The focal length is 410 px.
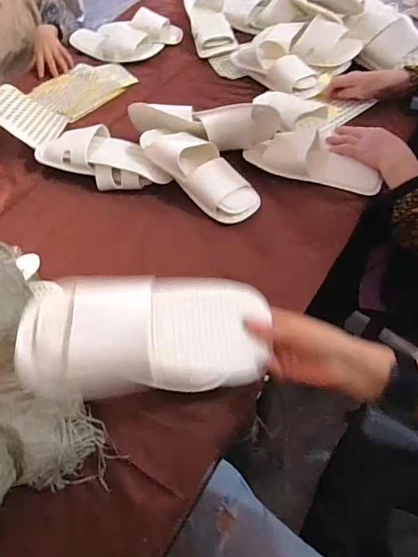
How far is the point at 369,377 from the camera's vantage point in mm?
425

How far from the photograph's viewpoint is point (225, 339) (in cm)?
43.9

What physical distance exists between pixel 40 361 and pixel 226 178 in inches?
19.01

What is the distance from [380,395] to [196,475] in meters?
0.23

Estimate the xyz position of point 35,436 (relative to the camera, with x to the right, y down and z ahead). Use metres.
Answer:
(-0.185, 0.168, 0.436)

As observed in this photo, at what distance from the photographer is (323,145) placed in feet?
2.73

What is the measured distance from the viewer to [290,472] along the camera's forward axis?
3.886 feet

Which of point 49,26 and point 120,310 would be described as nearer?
point 120,310

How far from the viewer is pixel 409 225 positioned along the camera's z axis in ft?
2.36

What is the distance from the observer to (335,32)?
97.9cm

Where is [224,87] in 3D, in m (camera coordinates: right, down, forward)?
(0.039, -0.494, 1.041)

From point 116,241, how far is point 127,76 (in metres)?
0.57

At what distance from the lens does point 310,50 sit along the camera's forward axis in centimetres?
98.9

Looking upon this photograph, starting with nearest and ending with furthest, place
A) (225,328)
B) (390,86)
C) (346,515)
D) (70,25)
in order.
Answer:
1. (225,328)
2. (346,515)
3. (390,86)
4. (70,25)

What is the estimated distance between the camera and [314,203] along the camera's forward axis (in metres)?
0.71

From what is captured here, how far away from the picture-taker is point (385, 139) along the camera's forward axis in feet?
2.48

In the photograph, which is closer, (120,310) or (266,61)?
(120,310)

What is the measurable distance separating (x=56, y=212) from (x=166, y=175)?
0.22m

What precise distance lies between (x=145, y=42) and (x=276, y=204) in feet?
2.30

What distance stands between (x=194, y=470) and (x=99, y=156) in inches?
22.87

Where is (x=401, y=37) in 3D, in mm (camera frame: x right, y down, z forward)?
(449, -561, 945)

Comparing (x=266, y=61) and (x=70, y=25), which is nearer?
(x=266, y=61)

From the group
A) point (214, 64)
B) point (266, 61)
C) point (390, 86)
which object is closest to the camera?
point (390, 86)
